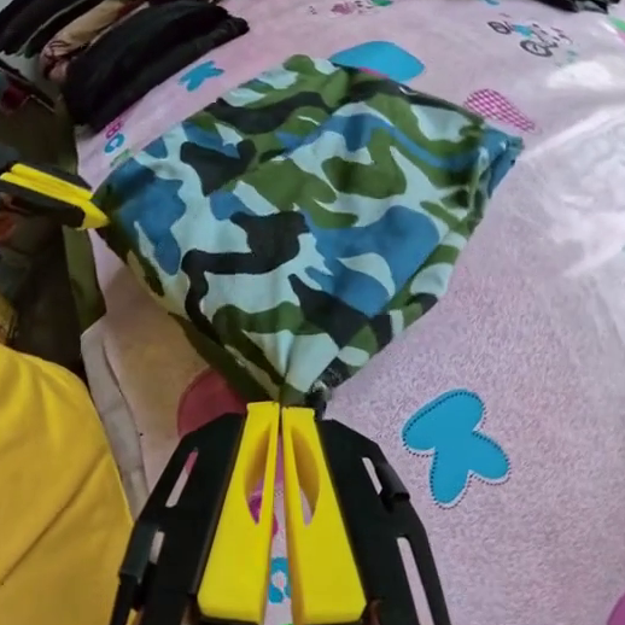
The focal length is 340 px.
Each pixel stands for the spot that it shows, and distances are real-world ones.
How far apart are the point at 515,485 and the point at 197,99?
2.144ft

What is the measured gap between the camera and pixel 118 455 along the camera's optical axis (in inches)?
11.82

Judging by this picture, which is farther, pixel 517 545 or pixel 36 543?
pixel 517 545

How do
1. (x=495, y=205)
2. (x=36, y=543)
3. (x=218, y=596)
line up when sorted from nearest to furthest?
(x=218, y=596)
(x=36, y=543)
(x=495, y=205)

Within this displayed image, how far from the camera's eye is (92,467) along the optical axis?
0.240m

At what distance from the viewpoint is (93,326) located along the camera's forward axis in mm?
375

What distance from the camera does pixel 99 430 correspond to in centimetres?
28.5

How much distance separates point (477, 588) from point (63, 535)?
1.110ft

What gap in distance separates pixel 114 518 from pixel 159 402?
4.92 inches

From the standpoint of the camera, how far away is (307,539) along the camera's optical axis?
6.2 centimetres

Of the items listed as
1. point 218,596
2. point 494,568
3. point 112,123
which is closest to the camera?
point 218,596

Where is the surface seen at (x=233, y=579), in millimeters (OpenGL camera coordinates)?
(-15, -51, -51)

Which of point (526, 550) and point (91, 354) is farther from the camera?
point (91, 354)

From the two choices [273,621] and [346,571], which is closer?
[346,571]

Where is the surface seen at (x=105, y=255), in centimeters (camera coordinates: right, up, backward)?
(-27.5, 9.2, -41.3)

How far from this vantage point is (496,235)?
0.303 metres

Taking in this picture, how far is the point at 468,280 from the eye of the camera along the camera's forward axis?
0.289 m

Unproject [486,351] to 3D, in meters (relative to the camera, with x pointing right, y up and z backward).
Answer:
(0.143, -0.025, -0.262)

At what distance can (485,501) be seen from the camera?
0.226 m

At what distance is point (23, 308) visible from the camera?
1.526m

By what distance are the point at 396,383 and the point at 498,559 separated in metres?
0.173

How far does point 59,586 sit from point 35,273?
82.35 inches
